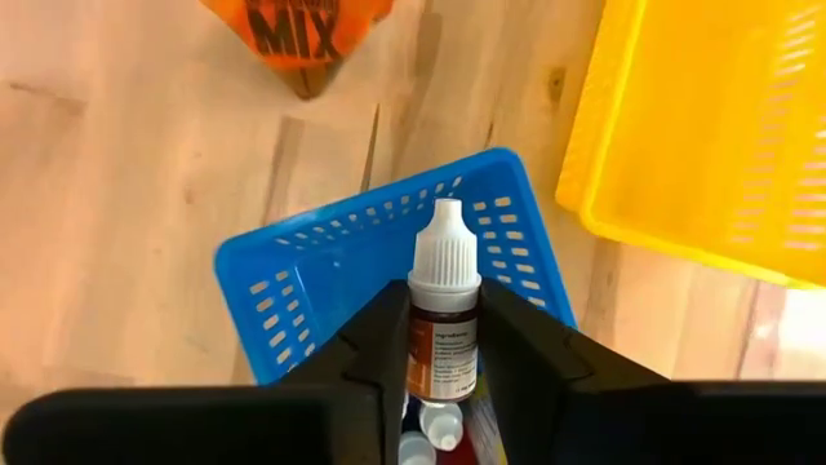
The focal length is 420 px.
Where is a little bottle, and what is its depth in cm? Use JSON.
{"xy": [443, 279], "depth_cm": 9.6}
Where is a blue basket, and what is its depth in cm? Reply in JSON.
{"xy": [305, 269], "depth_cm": 19.9}
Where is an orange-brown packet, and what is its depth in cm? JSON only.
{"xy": [302, 34], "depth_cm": 15.2}
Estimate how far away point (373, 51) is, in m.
0.200
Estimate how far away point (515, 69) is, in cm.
20.5
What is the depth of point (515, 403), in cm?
7.8
